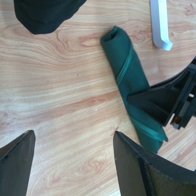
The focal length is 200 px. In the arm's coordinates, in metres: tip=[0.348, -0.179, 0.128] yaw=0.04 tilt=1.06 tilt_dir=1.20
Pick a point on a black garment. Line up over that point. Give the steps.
Black garment: pixel (44, 13)
Going straight down, the gripper lands at: (19, 129)
Gap right in the image ≈ -0.020 m (as if seen from straight overhead; perspective puts the point's pixel right of the landing spot)
Gap up in the image ≈ 0.094 m
Image right, in the arm's axes = (cos(yaw), sin(yaw)) = (cos(0.04), sin(0.04)) = (0.999, 0.040)
Image up, in the arm's axes = (-sin(yaw), cos(yaw)) = (-0.040, 0.999)
Move = gap right × image right + gap up × image up = -0.020 × (0.999, 0.040) + 0.094 × (-0.040, 0.999) = (-0.024, 0.093) m
Goal = tip + move = (0.348, -0.179) + (-0.024, 0.093) = (0.324, -0.086) m
Distance to move = √((-0.024)² + 0.093²) = 0.096 m
Already lined up (within 0.02 m)? 0.096 ≥ 0.02, so no
